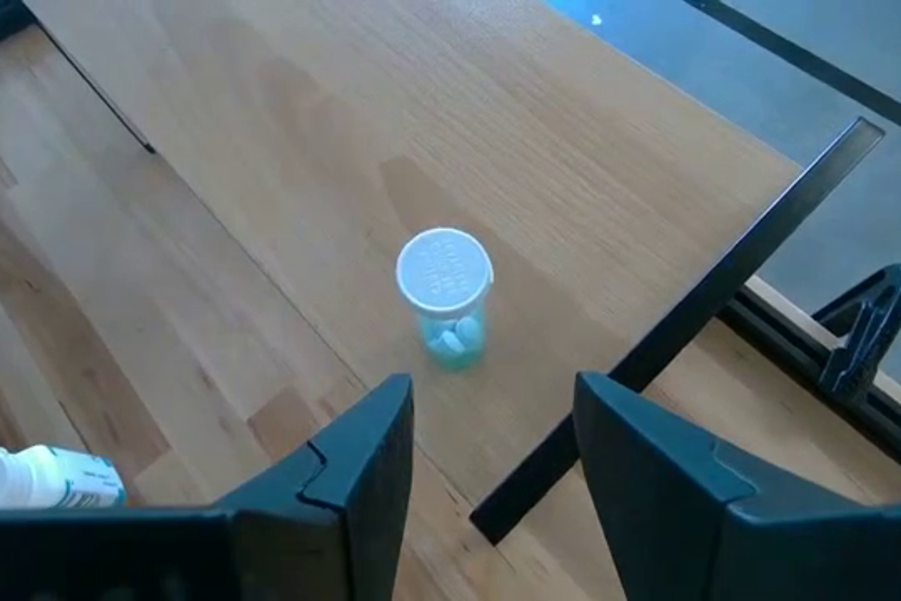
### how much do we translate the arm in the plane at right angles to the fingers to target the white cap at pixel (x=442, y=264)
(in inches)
left 0.5 inches; up 0.5 inches

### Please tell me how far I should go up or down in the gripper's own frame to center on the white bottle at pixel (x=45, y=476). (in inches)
down 5.0 inches

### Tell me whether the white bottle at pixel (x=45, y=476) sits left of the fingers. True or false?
true

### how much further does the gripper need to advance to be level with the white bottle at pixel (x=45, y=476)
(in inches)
5.3 inches

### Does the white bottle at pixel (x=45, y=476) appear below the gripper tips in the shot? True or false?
true

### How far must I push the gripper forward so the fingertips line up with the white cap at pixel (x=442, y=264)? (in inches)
2.0 inches

